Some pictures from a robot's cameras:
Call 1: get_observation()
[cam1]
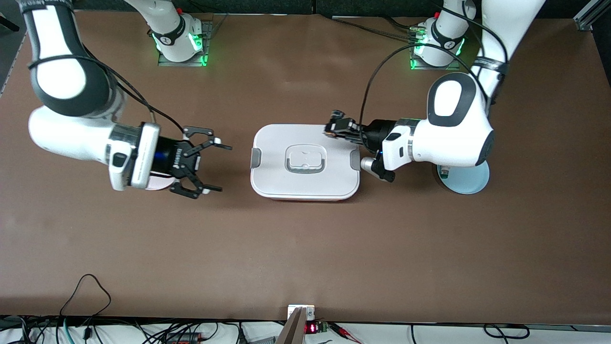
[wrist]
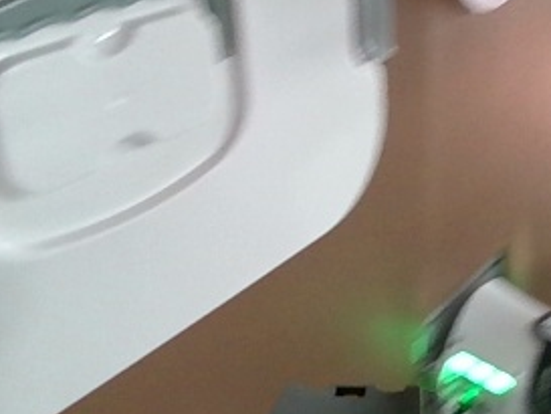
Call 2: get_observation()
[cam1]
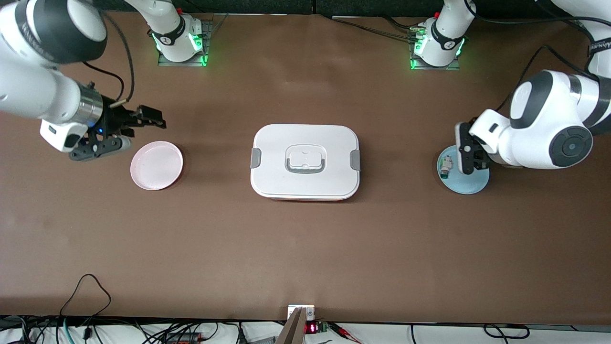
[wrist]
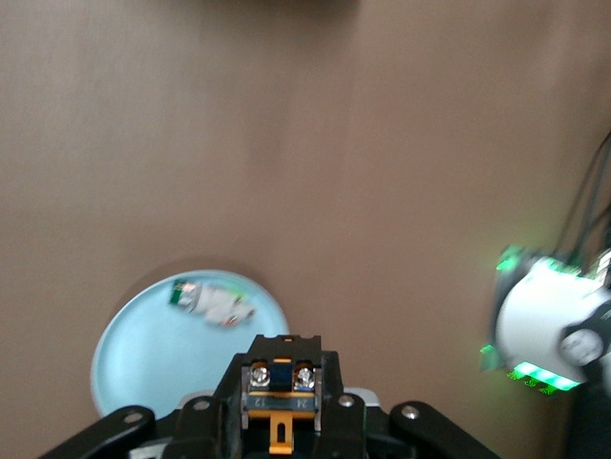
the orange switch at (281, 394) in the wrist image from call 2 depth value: 5.5 inches
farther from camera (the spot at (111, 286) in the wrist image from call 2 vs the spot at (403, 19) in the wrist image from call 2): the spot at (403, 19) in the wrist image from call 2
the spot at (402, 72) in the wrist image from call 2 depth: 17.2 inches
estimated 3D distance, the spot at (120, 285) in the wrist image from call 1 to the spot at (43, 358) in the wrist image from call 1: 1.6 inches
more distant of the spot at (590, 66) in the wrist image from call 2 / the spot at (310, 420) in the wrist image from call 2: the spot at (590, 66) in the wrist image from call 2
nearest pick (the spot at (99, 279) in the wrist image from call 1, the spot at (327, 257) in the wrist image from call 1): the spot at (99, 279) in the wrist image from call 1
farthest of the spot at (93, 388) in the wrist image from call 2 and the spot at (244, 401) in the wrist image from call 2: the spot at (93, 388) in the wrist image from call 2
